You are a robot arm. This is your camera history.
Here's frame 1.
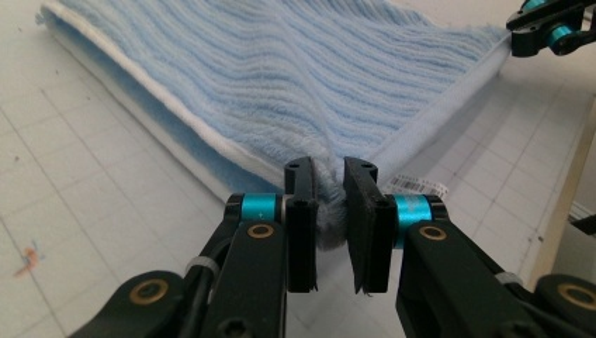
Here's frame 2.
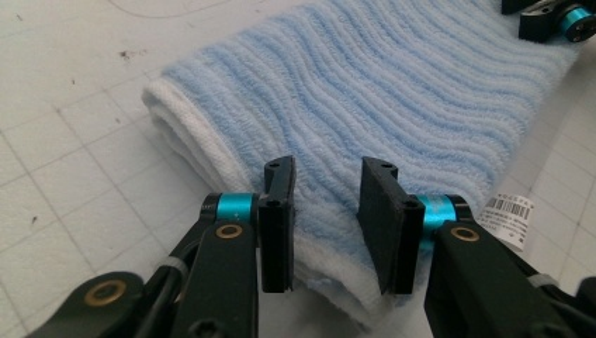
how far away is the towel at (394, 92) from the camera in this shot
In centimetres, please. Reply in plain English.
It's roughly 15.3 cm from the lens.
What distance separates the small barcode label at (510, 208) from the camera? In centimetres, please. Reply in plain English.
It's 13.5 cm away.
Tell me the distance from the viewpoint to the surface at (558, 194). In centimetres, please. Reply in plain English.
It's 14.9 cm away.
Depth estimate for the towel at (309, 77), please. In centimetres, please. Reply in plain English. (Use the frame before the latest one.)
I'd estimate 19.8 cm.
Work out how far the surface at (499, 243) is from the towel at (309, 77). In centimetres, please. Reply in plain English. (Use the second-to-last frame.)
They're about 14.1 cm apart.
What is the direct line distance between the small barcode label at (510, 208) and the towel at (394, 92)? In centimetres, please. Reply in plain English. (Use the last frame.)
I'd say 7.5 cm.
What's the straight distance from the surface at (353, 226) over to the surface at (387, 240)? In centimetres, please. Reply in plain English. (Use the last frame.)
Just about 2.1 cm.
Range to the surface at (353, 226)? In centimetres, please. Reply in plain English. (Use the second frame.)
The depth is 9.8 cm.
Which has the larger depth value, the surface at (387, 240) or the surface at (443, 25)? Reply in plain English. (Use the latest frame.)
the surface at (443, 25)
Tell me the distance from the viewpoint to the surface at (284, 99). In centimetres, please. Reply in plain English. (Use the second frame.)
It's about 12.4 cm away.
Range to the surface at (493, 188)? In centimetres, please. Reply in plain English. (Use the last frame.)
Roughly 12.8 cm from the viewpoint.
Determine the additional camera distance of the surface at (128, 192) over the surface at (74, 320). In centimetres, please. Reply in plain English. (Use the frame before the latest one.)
About 3.4 cm.
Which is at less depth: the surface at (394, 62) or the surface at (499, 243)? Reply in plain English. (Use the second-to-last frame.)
That's the surface at (499, 243).
